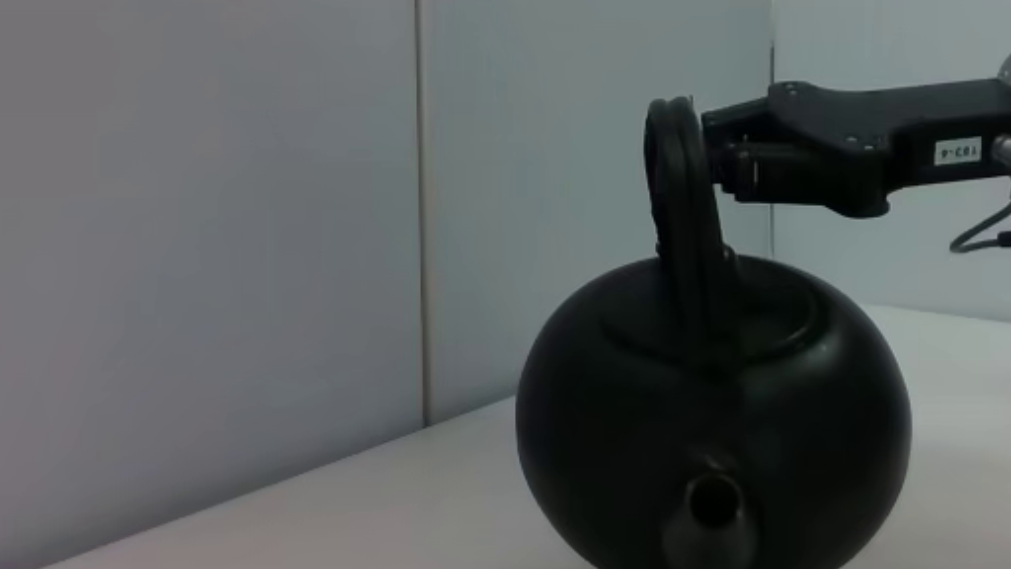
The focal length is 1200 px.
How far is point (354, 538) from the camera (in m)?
0.510
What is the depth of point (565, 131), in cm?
74.0
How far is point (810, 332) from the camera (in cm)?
37.3
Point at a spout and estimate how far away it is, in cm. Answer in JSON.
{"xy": [709, 530], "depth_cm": 35.3}
